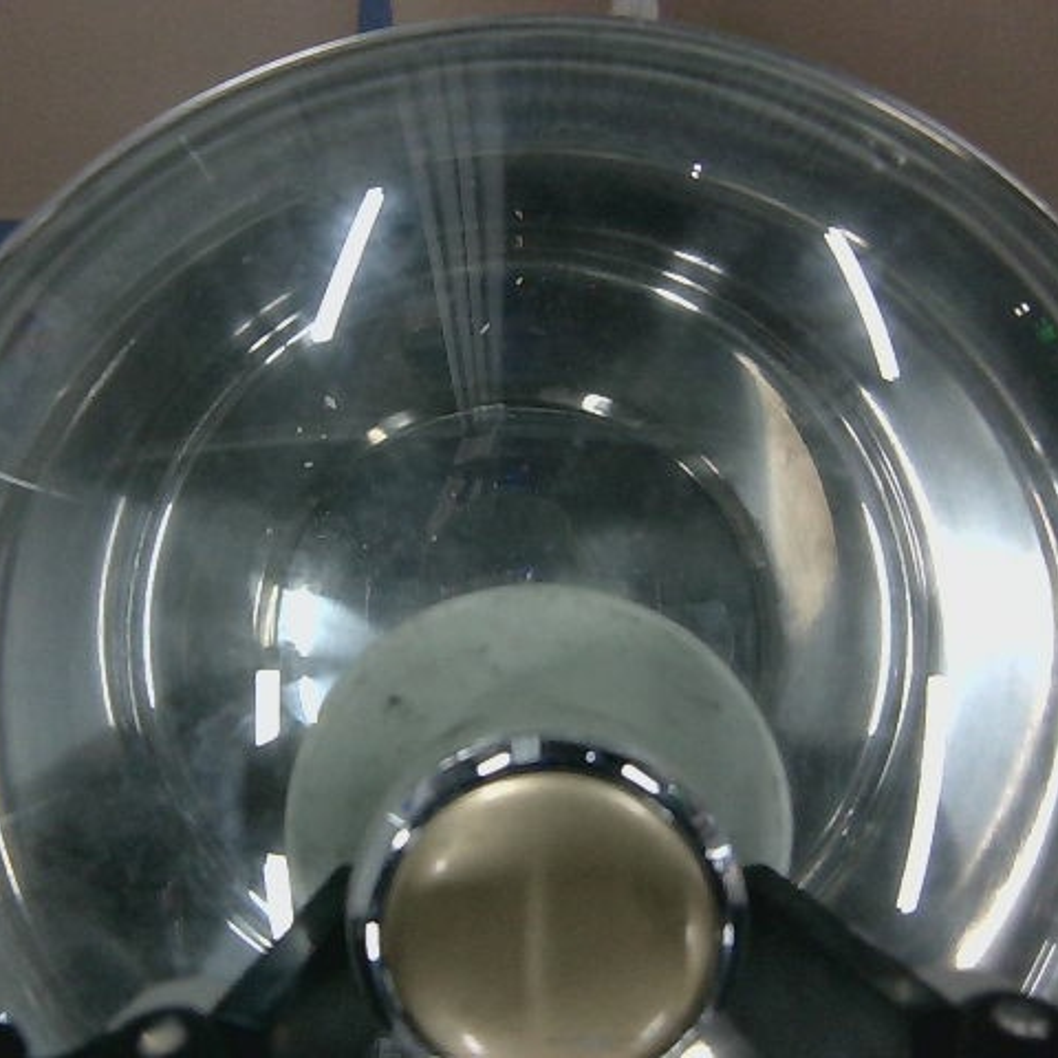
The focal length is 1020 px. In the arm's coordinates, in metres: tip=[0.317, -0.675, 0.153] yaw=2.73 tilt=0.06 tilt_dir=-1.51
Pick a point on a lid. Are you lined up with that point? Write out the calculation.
Lid: pixel (940, 556)
Going straight down, the gripper lands at: (554, 905)
Offset right in the image ≈ 0.088 m
Offset up in the image ≈ 0.049 m
Image right, in the arm's axes = (cos(yaw), sin(yaw)) = (cos(2.73), sin(2.73)) = (-0.916, 0.400)
Image up, in the arm's axes = (-sin(yaw), cos(yaw)) = (-0.400, -0.916)
Move = offset right · image right + offset up · image up = 0.088 · (-0.916, 0.400) + 0.049 · (-0.400, -0.916) = (-0.100, -0.010) m
New position = tip + move = (0.317, -0.675) + (-0.100, -0.010) = (0.217, -0.685) m
Length of the move = √((-0.100)² + (-0.010)²) = 0.100 m
Lined up (within 0.02 m)? 0.100 ≥ 0.02, so no
